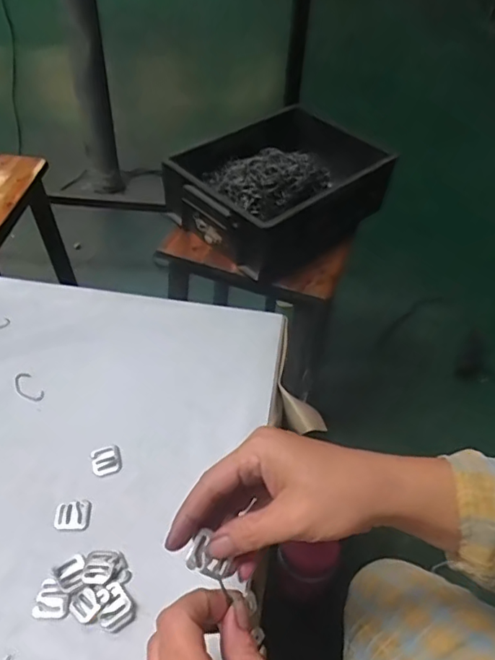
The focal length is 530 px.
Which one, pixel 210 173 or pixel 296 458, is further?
pixel 210 173

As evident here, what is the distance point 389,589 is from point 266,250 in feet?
1.555

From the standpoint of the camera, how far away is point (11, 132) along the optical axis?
5.892 ft

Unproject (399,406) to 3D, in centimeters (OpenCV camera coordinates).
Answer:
(45.1, 22.8, 157.4)

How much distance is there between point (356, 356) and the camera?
1.561m

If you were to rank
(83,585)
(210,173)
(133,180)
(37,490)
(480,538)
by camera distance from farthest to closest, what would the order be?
(133,180)
(210,173)
(37,490)
(83,585)
(480,538)

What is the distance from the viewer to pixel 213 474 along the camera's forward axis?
0.305m

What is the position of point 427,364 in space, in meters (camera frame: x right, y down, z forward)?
(0.525, 0.100, 1.544)

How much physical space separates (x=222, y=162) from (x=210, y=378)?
0.513 m

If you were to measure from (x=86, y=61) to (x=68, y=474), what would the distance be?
5.077 ft

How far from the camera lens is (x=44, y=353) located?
52.8 cm

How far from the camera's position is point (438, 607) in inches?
20.32

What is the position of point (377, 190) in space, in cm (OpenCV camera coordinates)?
(22.5, -24.1, 92.0)

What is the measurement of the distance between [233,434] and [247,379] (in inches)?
2.52

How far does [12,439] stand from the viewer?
18.11 inches

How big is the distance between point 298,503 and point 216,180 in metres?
0.702

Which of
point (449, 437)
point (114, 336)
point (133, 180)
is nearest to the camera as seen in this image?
point (114, 336)

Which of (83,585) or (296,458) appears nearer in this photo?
(296,458)

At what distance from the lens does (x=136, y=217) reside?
1666mm

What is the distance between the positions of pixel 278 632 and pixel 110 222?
1415 mm

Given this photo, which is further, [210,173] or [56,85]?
[56,85]

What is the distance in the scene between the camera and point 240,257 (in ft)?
2.719

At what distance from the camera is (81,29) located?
1.553 metres
